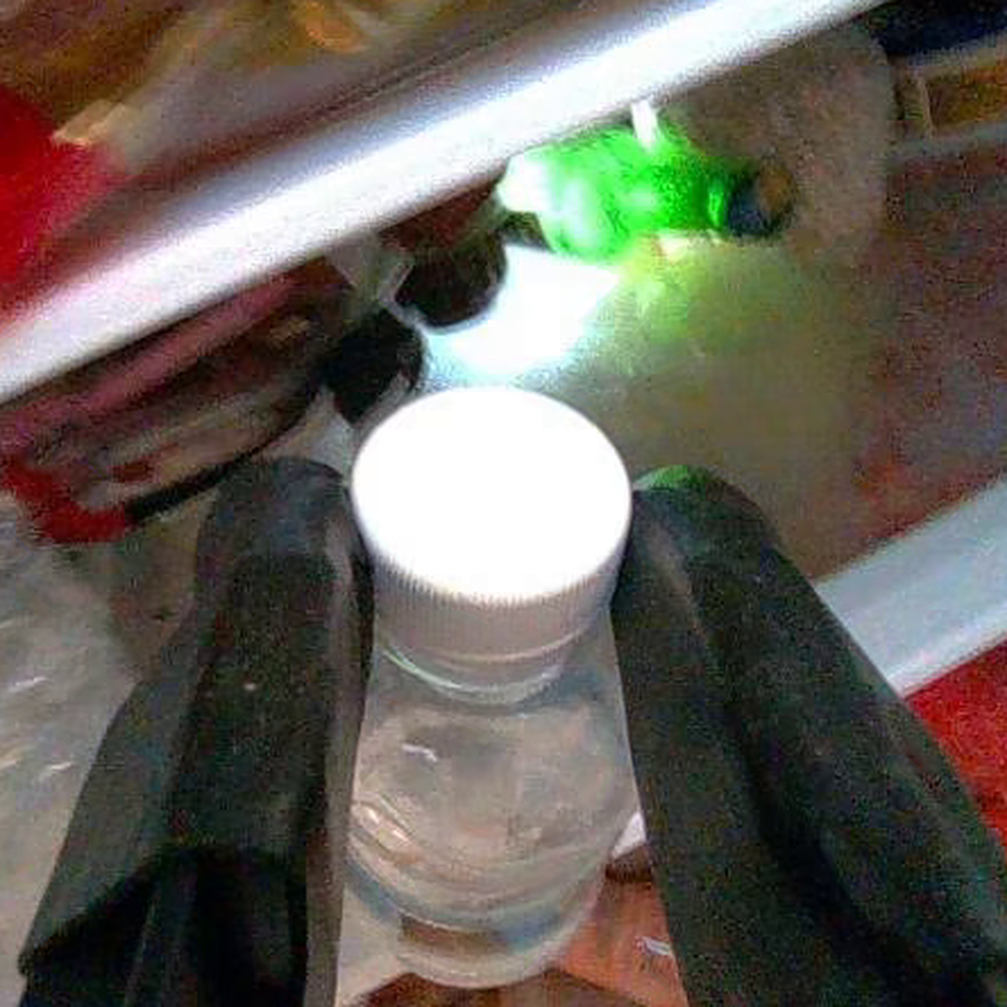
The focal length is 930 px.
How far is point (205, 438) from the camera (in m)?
0.431
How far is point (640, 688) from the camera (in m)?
0.086
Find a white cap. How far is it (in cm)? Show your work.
Pixel: (493, 493)
Endpoints: (479, 387), (512, 683)
Size in pixels = √((512 − 479)² + (683 − 387)²) = 298 px
Physical size ≈ 3.2 cm
Distance from the camera = focal length × physical size ÷ size in pixels = 930 × 3.2 ÷ 298 = 10.0 cm
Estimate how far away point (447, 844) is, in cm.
11.4
